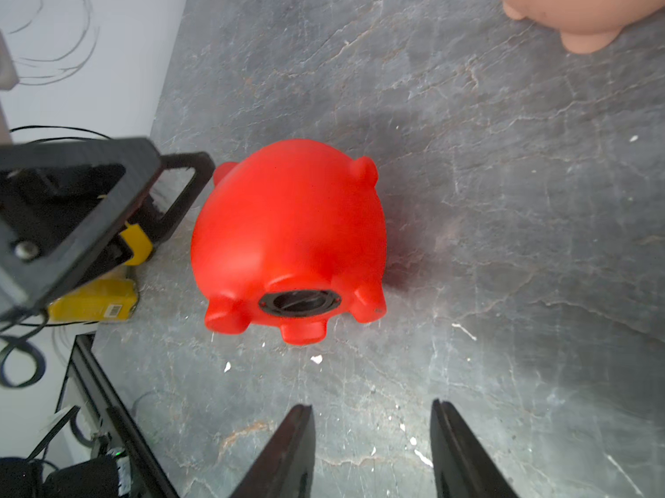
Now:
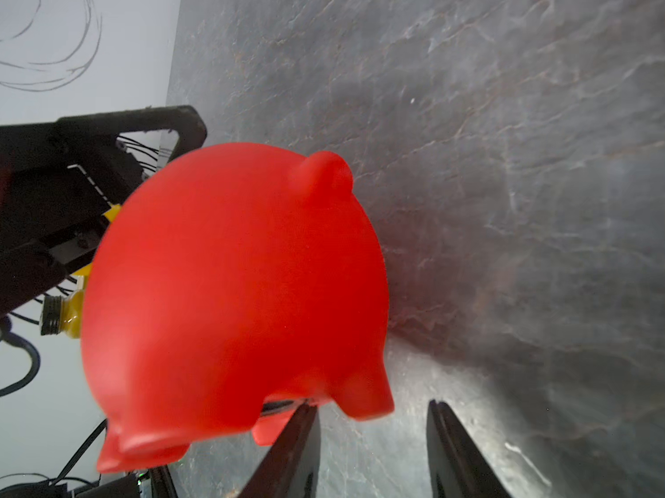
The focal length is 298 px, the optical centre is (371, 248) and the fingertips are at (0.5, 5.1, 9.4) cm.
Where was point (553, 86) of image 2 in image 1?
[477, 126]
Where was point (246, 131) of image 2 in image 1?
[255, 139]
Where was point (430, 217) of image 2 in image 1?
[408, 199]
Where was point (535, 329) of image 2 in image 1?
[468, 256]
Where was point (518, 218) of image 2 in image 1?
[460, 196]
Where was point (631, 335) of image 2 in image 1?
[513, 251]
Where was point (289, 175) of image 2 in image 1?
[349, 168]
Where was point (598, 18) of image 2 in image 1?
[498, 94]
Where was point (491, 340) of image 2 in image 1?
[444, 266]
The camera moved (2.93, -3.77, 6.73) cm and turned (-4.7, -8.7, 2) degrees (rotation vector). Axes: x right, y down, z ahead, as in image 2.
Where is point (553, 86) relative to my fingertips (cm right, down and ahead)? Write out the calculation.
In image 1: (477, 126)
Lens distortion: small
Without the rotation = (477, 126) rotated by (4.7, 8.7, -2) degrees = (532, 81)
Shift in x = 532 − 553 = -21 px
Pixels from centre = 532 − 371 = 161 px
Depth = (focal length × move right − pixels from centre × move ahead) / shift = (298 × 2.93 − 161 × 6.73) / (-21) = (873.14 − 1083.53) / (-21) = -210.39 / (-21) = 10.0 cm
Right of the camera ≈ 6.2 cm
Down from the camera ≈ -5.1 cm
Offset = (right, down, depth) − fingertips = (6.2, -5.1, 10.0) − (0.5, 5.1, 9.4) = (5.7, -10.2, 0.6) cm
If I closed now, would that point be between the fingertips? no
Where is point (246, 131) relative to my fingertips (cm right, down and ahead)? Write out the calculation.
In image 1: (255, 139)
Lens distortion: small
Without the rotation = (255, 139) rotated by (4.7, 8.7, -2) degrees = (298, 120)
Shift in x = 298 − 246 = 52 px
Pixels from centre = 298 − 371 = -73 px
Depth = (focal length × move right − pixels from centre × move ahead) / shift = (298 × 2.93 − (-73) × 6.73) / 52 = (873.14 − (-491.29)) / 52 = 1364.43 / 52 = 26.2 cm
Right of the camera ≈ -11.0 cm
Down from the camera ≈ -9.6 cm
Offset = (right, down, depth) − fingertips = (-11.0, -9.6, 26.2) − (0.5, 5.1, 9.4) = (-11.5, -14.7, 16.8) cm
If I closed now, would that point be between the fingertips? no
